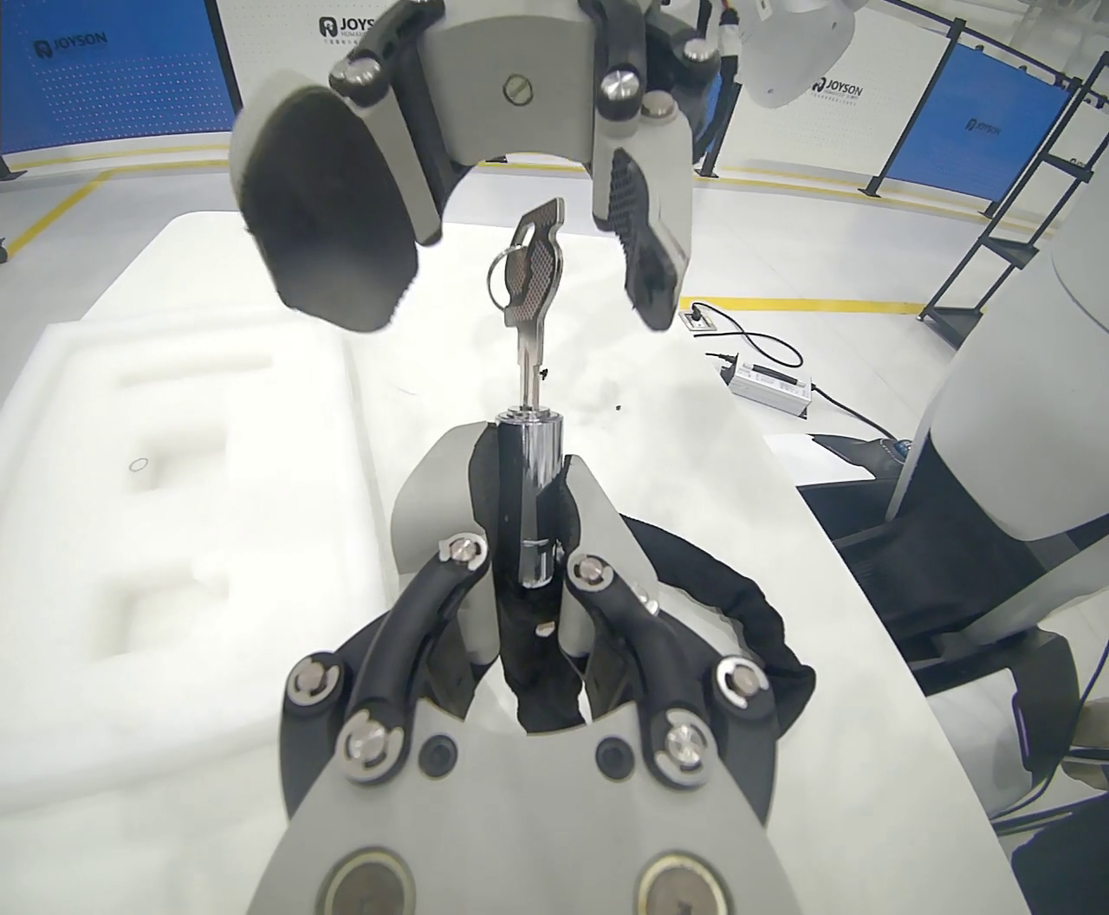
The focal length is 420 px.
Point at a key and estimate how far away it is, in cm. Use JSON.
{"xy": [533, 271], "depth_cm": 10.8}
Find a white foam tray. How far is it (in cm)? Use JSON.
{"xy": [191, 535], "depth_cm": 20.4}
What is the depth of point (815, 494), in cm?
64.1
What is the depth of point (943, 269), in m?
2.40
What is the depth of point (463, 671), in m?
0.09
